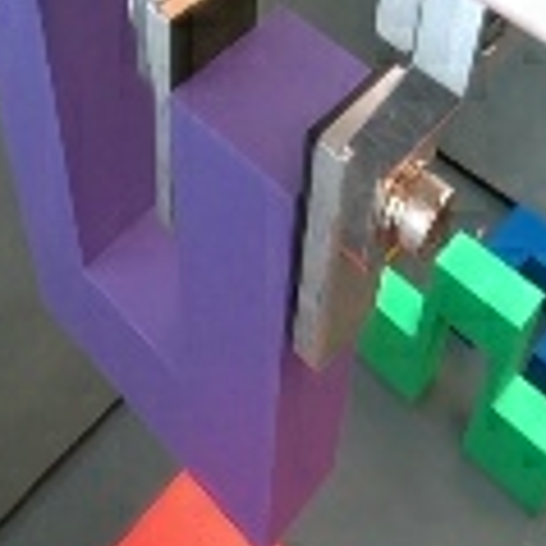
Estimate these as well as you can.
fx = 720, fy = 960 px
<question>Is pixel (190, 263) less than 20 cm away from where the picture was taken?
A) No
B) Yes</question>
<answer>B) Yes</answer>
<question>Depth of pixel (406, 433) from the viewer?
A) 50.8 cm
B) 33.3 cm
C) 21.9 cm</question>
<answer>A) 50.8 cm</answer>
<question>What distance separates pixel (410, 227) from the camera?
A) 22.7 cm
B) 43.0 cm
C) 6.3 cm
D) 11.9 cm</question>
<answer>D) 11.9 cm</answer>
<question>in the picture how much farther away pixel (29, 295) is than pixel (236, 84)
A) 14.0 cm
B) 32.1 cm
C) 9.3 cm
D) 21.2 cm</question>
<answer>B) 32.1 cm</answer>
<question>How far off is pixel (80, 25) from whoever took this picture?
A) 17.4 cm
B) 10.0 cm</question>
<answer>A) 17.4 cm</answer>
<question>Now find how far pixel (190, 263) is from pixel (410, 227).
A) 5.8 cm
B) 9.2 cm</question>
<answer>A) 5.8 cm</answer>
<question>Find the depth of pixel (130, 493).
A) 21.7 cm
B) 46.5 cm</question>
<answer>B) 46.5 cm</answer>
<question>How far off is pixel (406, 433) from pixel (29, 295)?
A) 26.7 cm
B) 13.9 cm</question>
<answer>A) 26.7 cm</answer>
